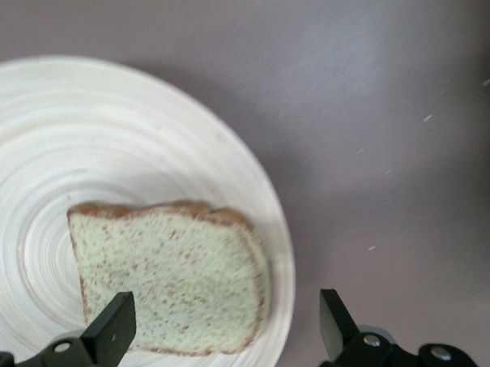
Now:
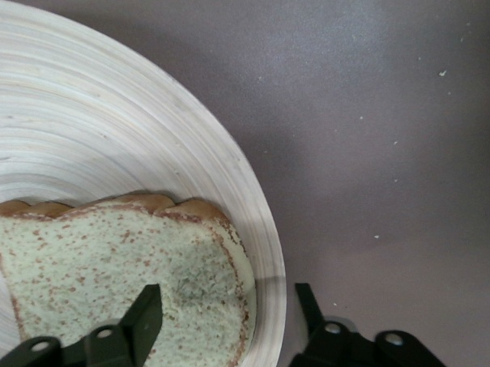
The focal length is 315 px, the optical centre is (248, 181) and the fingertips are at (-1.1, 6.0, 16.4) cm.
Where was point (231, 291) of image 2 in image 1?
[251, 280]
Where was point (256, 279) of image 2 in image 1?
[270, 267]
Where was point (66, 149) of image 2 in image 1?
[131, 165]
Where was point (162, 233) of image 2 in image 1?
[201, 233]
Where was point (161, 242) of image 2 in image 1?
[200, 240]
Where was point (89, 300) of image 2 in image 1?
[139, 283]
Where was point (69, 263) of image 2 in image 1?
[127, 253]
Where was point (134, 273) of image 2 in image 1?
[177, 263]
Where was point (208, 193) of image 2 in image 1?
[237, 203]
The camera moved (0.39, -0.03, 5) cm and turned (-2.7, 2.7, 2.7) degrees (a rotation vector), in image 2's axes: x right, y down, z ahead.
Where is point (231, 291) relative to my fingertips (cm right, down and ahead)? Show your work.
Match in image 1: (251, 280)
Lens distortion: small
With the camera's turn undone = (251, 280) rotated by (2.7, -2.7, -2.7) degrees = (240, 264)
Parallax in y = 264 - 291 = -27 px
Pixels from centre = 264 - 181 = 83 px
Depth = (focal length × move down - pixels from centre × move ahead) / parallax = (315 × (-0.03) - 83 × 5) / (-27) = (-9.45 - 415) / (-27) = -424.45 / (-27) = 15.7 cm
Right of the camera = (x - centre x) × depth / focal length = (231 - 248) × 15.7 / 315 = -0.8 cm
Down from the camera = (y - centre y) × depth / focal length = (291 - 181) × 15.7 / 315 = 5.5 cm
Offset = (right, down, depth) - fingertips = (-0.8, 5.5, 15.7) - (-1.1, 6.0, 16.4) = (0.3, -0.5, -0.7) cm
Is that point where the fingertips would close? yes
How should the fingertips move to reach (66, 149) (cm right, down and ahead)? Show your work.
Match in image 1: (131, 165)
Lens distortion: small
With the camera's turn undone = (131, 165) rotated by (2.7, -2.7, -2.7) degrees = (112, 156)
Parallax in x = 112 - 66 = 46 px
Pixels from centre = 112 - 248 = -136 px
Depth = (focal length × move right - pixels from centre × move ahead) / parallax = (315 × 0.39 - (-136) × 5) / 46 = (122.85 - (-680)) / 46 = 802.85 / 46 = 17.5 cm
Right of the camera = (x - centre x) × depth / focal length = (66 - 248) × 17.5 / 315 = -10.1 cm
Down from the camera = (y - centre y) × depth / focal length = (149 - 181) × 17.5 / 315 = -1.8 cm
Offset = (right, down, depth) - fingertips = (-10.1, -1.8, 17.5) - (-1.1, 6.0, 16.4) = (-9.0, -7.8, 1.1) cm
Is that point where the fingertips would close? no
